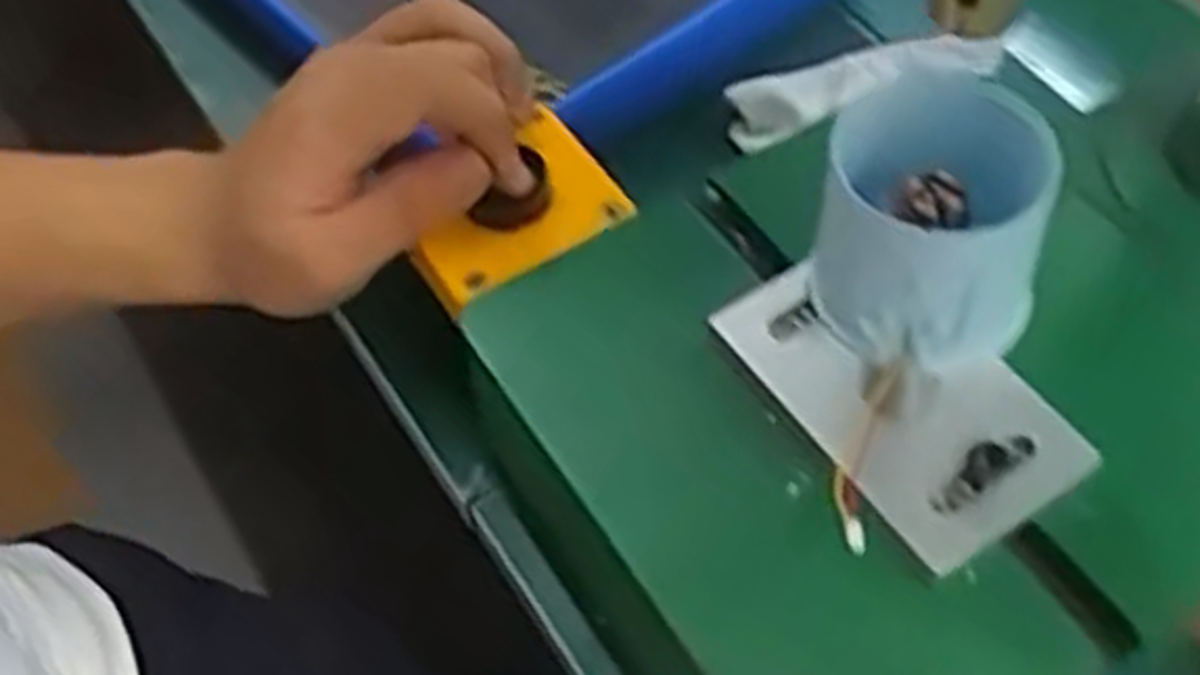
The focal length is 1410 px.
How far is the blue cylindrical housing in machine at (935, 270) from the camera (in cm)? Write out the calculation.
Edge pixels: (931, 71), (931, 374)
Actual size ≈ 7.3 cm
Size in the image = 374 - 71 = 303 px
Depth = focal length × actual size / size in the image = 1410 × 7.3 / 303 = 34.0 cm
